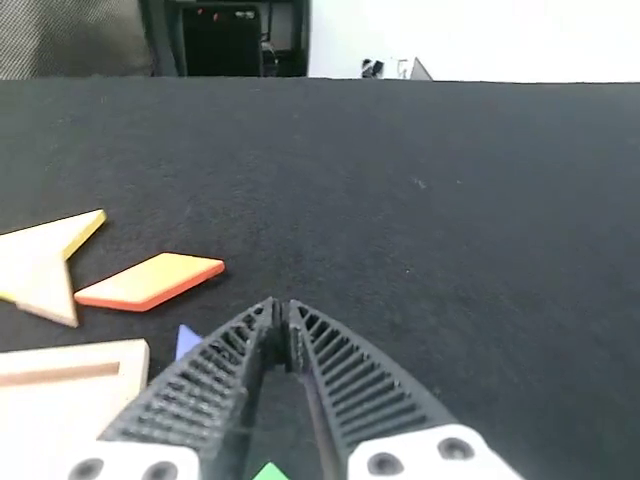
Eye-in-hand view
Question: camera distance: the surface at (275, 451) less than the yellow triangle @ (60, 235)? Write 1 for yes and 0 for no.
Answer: 1

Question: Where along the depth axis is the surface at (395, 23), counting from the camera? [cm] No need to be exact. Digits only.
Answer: 107

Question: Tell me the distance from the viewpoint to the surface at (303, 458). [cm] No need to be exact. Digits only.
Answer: 19

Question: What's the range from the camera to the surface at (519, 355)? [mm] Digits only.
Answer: 218

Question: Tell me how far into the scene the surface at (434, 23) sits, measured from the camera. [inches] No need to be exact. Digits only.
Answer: 38

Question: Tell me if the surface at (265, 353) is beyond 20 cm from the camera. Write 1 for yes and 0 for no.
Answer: 0

